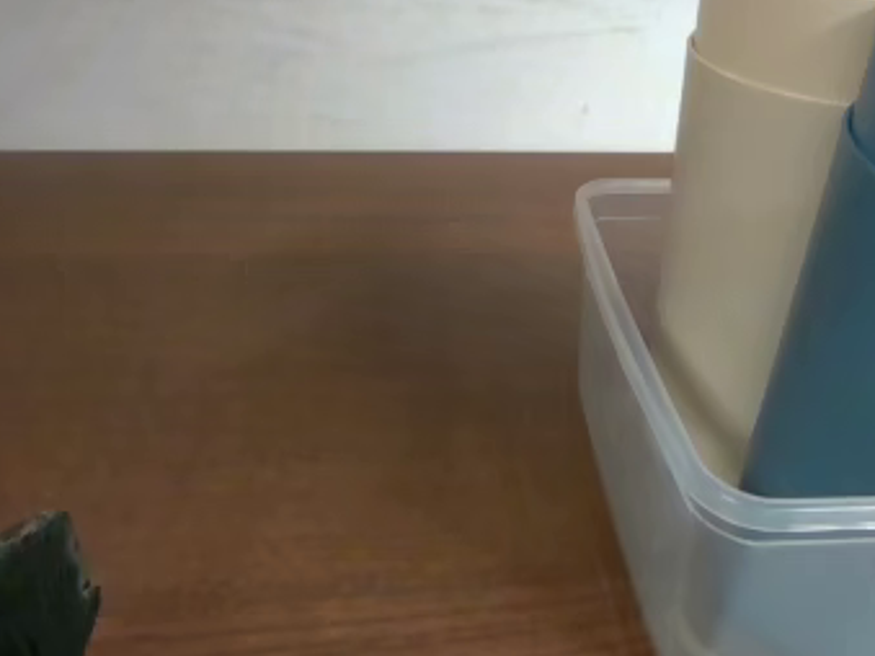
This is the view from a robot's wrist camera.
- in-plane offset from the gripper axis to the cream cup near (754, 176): 7.9 cm right, 2.0 cm down
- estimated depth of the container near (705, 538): 21.8 cm
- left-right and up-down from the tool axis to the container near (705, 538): 5.4 cm right, 9.0 cm down
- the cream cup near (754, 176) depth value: 25.9 cm
